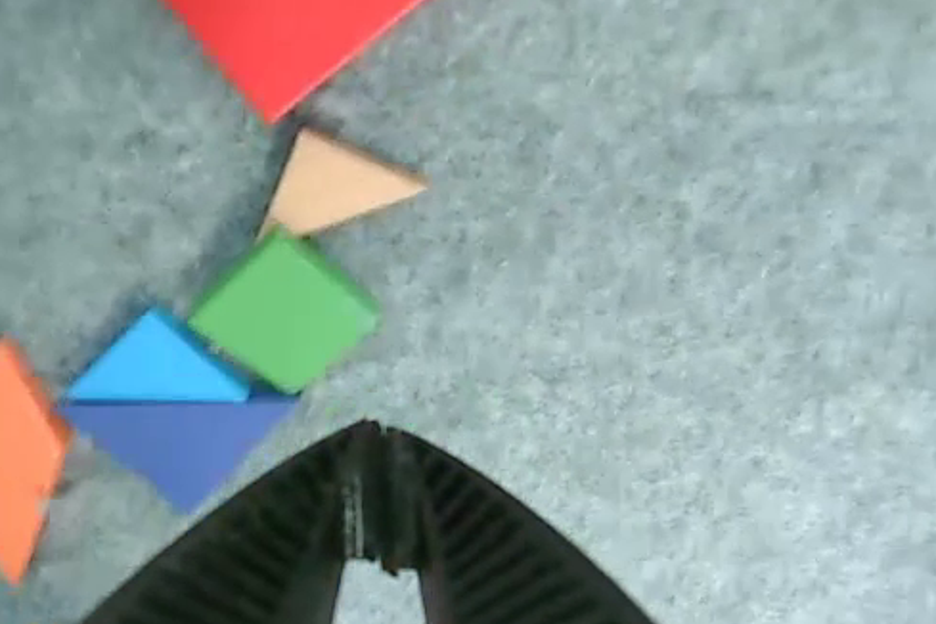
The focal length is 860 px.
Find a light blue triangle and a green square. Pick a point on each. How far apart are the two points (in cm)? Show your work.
Light blue triangle: pixel (154, 368), depth: about 22.7 cm
Green square: pixel (284, 307), depth: about 21.9 cm
Gap across the image: about 3.9 cm
Depth gap = 22.7 - 21.9 = 0.8 cm
Straight-line distance = sqrt(gap across the image^2 + depth gap^2) = sqrt(3.9^2 + 0.8^2) = 4.0 cm
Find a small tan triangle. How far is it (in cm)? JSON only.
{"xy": [335, 184], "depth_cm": 21.4}
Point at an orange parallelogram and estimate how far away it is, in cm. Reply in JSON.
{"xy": [10, 454], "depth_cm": 23.5}
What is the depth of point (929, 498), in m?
0.26
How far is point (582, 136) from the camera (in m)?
0.22
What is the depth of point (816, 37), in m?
0.21
